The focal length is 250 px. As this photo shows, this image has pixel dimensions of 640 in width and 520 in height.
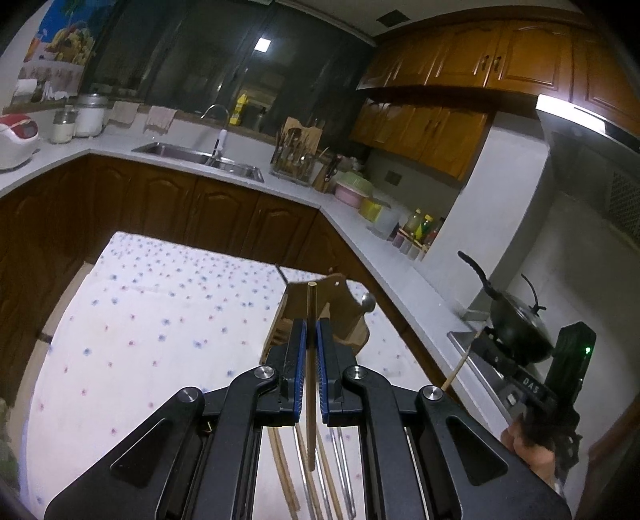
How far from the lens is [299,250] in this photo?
5.074ft

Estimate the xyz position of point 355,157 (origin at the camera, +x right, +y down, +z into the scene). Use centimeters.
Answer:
(41.4, -92.2, 198.8)

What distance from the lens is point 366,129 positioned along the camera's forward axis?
5.246 feet

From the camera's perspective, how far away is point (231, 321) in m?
0.460

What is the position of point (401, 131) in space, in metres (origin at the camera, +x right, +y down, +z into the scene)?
(0.557, -0.783, 1.246)

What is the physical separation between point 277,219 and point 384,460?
55.06 inches

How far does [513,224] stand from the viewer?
0.662m

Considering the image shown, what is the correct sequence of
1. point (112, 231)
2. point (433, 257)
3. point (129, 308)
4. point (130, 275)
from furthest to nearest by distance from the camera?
point (112, 231) → point (433, 257) → point (130, 275) → point (129, 308)

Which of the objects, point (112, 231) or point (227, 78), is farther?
point (227, 78)

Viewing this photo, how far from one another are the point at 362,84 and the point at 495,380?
2.011 metres

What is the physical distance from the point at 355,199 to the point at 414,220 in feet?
1.664

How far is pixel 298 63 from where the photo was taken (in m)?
1.478

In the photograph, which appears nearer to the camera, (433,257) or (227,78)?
(433,257)

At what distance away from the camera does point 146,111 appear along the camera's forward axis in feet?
4.005

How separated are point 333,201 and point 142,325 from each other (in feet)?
4.938

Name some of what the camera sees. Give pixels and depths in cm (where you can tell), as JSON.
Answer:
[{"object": "rice cooker", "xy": [16, 138]}, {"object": "utensil rack", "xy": [298, 160], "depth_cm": 157.0}, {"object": "wooden utensil holder", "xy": [340, 316], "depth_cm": 41.9}, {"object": "wooden chopstick", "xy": [311, 308]}, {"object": "wok", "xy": [516, 320], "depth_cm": 50.1}, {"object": "sink", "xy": [200, 158]}]

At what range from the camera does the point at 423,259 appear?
1057 mm

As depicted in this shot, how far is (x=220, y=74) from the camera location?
1370 millimetres
